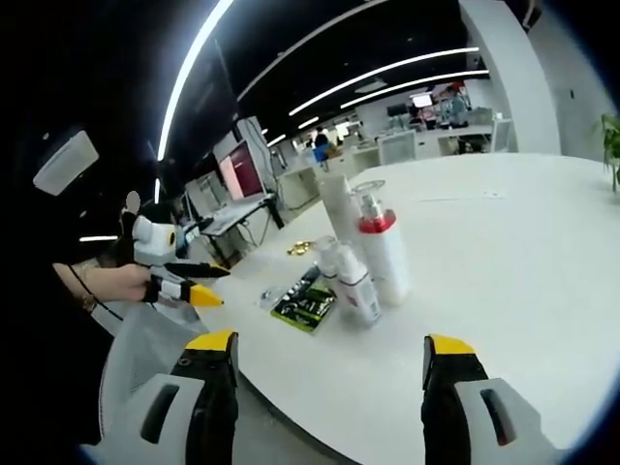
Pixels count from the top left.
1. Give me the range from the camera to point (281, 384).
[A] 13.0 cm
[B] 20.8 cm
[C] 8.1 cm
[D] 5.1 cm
[B] 20.8 cm
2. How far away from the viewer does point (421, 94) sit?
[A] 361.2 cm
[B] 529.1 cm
[A] 361.2 cm
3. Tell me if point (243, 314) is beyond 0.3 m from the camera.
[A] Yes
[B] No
[A] Yes
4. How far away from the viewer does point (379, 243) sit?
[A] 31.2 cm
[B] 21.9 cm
[B] 21.9 cm
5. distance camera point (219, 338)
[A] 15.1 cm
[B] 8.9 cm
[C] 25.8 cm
[B] 8.9 cm
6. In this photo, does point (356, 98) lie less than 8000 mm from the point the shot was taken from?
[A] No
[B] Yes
[B] Yes
